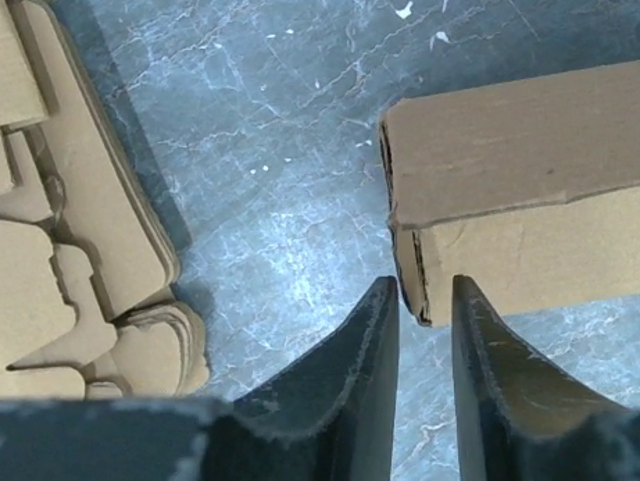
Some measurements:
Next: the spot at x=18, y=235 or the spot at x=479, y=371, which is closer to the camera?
The spot at x=479, y=371
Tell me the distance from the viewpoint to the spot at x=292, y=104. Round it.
Roughly 0.34 metres
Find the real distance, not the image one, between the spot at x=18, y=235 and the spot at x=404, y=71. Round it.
Roughly 0.22 metres
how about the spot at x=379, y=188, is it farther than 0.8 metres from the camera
No
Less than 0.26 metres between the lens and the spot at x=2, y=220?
No
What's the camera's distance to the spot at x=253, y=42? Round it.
Roughly 0.34 metres
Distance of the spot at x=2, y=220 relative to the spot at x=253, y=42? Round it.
Roughly 0.16 metres
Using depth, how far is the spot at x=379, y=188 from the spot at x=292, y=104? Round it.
Roughly 0.07 metres
